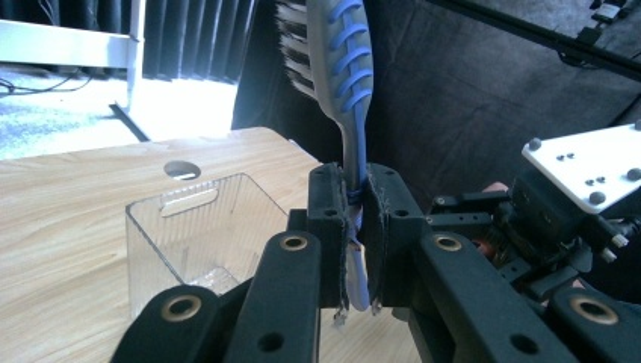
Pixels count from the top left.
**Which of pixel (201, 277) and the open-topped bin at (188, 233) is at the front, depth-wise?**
the open-topped bin at (188, 233)

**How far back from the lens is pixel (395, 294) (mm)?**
~83 millimeters

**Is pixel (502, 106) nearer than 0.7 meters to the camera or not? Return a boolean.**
false

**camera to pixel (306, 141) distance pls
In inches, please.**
~63.4 inches

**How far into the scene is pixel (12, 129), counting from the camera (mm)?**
~1297 millimeters

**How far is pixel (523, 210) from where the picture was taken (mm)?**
~217 millimeters

